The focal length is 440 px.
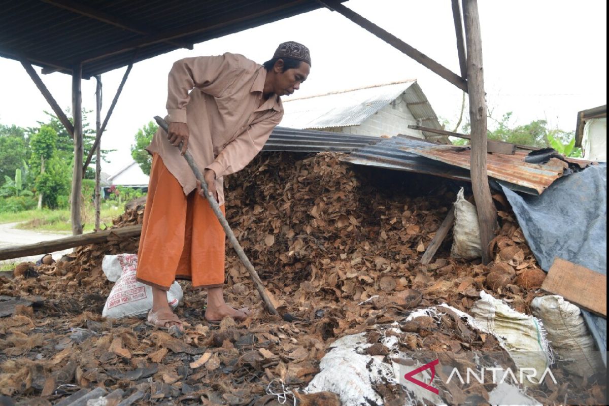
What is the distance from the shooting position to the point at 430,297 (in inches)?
111

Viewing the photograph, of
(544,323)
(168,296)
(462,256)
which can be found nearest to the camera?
(544,323)

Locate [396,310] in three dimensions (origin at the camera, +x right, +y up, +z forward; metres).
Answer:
(0.53, -0.63, 2.57)

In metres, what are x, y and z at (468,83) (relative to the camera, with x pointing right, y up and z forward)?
(1.34, 0.98, 3.60)

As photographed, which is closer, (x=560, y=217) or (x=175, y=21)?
(x=560, y=217)

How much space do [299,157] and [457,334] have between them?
2.85 metres

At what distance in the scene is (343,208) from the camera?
4332 millimetres

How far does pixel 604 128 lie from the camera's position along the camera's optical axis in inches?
463

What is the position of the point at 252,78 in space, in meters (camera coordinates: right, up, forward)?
(-0.34, 0.81, 2.89)

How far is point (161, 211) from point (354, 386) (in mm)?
1590

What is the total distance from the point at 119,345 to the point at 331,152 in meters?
2.94

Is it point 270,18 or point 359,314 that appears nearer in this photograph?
point 359,314

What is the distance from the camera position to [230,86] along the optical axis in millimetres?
2822

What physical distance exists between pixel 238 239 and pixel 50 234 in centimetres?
1089

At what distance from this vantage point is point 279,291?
160 inches

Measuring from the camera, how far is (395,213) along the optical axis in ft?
14.3

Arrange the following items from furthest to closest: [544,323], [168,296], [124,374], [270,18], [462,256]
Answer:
[270,18] > [462,256] > [168,296] > [544,323] > [124,374]

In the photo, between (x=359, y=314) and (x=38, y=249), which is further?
(x=38, y=249)

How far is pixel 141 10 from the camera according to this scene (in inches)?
170

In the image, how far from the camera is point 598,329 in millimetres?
2426

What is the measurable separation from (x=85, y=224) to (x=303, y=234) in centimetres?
1256

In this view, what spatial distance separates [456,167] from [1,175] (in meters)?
31.9

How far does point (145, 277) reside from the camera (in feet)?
8.84
